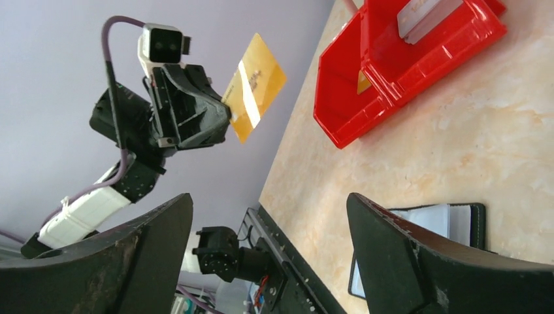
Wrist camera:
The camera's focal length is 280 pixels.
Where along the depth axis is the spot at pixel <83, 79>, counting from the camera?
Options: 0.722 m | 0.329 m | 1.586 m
0.722 m
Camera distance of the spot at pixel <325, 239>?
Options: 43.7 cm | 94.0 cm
43.7 cm
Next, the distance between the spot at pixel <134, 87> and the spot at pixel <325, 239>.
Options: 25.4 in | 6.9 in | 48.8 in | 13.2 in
25.4 in
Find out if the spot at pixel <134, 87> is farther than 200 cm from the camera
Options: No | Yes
No
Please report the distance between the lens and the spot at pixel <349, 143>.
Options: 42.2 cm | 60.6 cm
42.2 cm
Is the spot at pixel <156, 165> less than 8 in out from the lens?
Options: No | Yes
No
